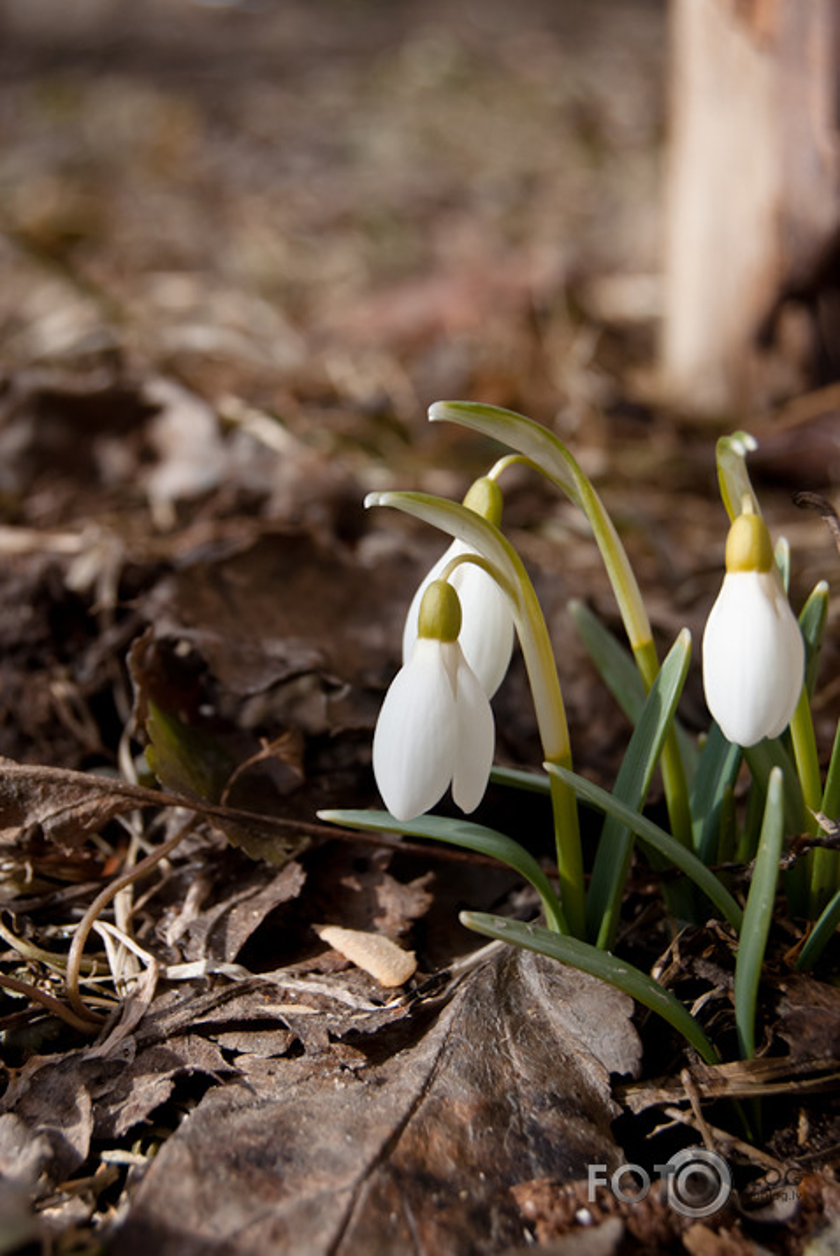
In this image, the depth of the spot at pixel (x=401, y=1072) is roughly 213 mm.
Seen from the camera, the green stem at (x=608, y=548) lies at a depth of 220 mm.
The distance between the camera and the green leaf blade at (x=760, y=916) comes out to 204 mm.
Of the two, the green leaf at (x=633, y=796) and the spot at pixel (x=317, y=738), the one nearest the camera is the green leaf at (x=633, y=796).
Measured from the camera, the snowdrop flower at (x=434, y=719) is 200 mm away.
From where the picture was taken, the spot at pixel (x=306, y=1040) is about 218 mm away.
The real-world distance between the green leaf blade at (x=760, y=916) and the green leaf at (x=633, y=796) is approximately 25 mm.
